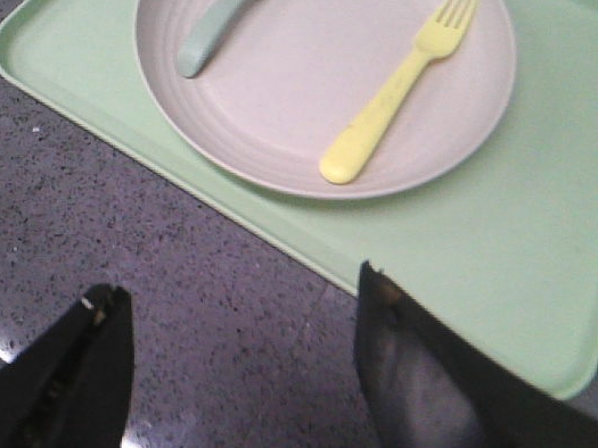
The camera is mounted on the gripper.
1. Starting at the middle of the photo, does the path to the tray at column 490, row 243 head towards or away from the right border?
Towards.
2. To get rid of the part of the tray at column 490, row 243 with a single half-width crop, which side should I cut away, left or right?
Right.
